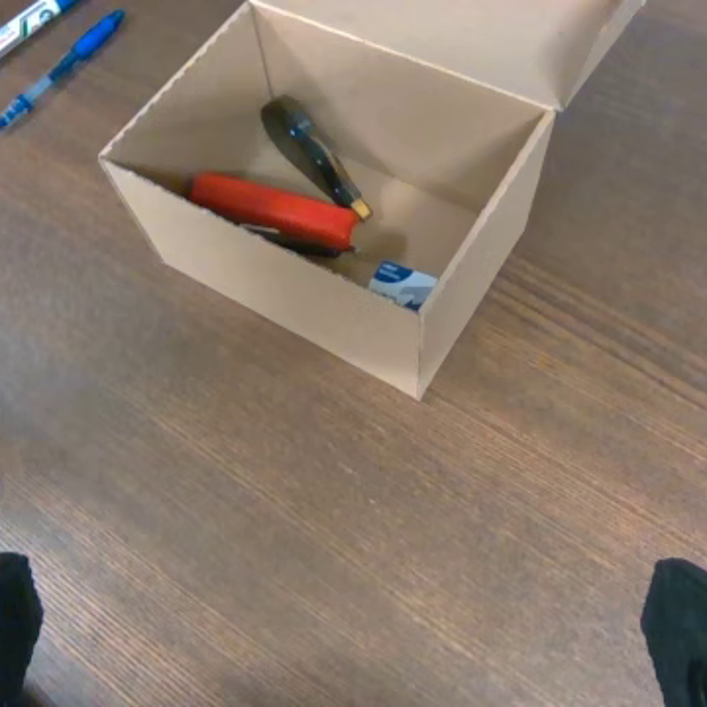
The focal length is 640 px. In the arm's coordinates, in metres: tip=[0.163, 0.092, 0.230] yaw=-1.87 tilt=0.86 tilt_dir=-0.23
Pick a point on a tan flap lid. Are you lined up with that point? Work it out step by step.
Tan flap lid: pixel (527, 46)
Where the gripper would land if it went straight down: (384, 627)
Gap right in the picture ≈ 0.085 m
Gap up in the picture ≈ 0.286 m
Picture right, in the arm's axes = (cos(yaw), sin(yaw)) = (cos(-1.87), sin(-1.87)) = (-0.295, -0.956)
Picture up, in the arm's axes = (-sin(yaw), cos(yaw)) = (0.956, -0.295)
Move = gap right × picture right + gap up × picture up = 0.085 × (-0.295, -0.956) + 0.286 × (0.956, -0.295) = (0.248, -0.166) m
Target = tip + move = (0.163, 0.092) + (0.248, -0.166) = (0.411, -0.074) m
Distance to move = √(0.248² + (-0.166)²) = 0.298 m
Lined up (within 0.02 m)? 0.298 ≥ 0.02, so no
